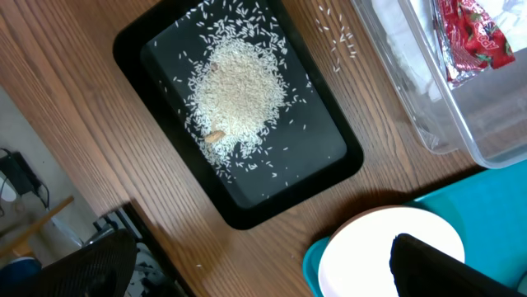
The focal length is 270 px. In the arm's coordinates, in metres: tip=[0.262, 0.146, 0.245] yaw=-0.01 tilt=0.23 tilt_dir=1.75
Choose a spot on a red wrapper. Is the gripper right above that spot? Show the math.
Red wrapper: pixel (476, 49)
Where the gripper would land: (272, 130)
Error right in the picture: about 0.198 m
Error up in the picture: about 0.093 m
Picture right, in the arm's axes = (cos(yaw), sin(yaw)) = (cos(-0.01), sin(-0.01)) = (1.000, -0.010)
Picture up, in the arm's axes = (-sin(yaw), cos(yaw)) = (0.010, 1.000)
Move = error right * picture right + error up * picture up = 0.198 * (1.000, -0.010) + 0.093 * (0.010, 1.000) = (0.199, 0.091) m
New position = tip + move = (0.262, 0.146) + (0.199, 0.091) = (0.461, 0.237) m
Length of the move = sqrt(0.199^2 + 0.091^2) = 0.219 m
Lined up (within 0.02 m)? 0.219 >= 0.02, so no
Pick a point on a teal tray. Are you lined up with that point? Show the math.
Teal tray: pixel (480, 203)
Where the gripper would land: (272, 130)
Error right in the picture: about 0.274 m
Error up in the picture: about -0.089 m
Picture right, in the arm's axes = (cos(yaw), sin(yaw)) = (cos(-0.01), sin(-0.01)) = (1.000, -0.010)
Picture up, in the arm's axes = (-sin(yaw), cos(yaw)) = (0.010, 1.000)
Move = error right * picture right + error up * picture up = 0.274 * (1.000, -0.010) + (-0.089) * (0.010, 1.000) = (0.273, -0.092) m
New position = tip + move = (0.262, 0.146) + (0.273, -0.092) = (0.535, 0.054) m
Length of the move = sqrt(0.273^2 + (-0.092)^2) = 0.288 m
Lined up (within 0.02 m)? 0.288 >= 0.02, so no
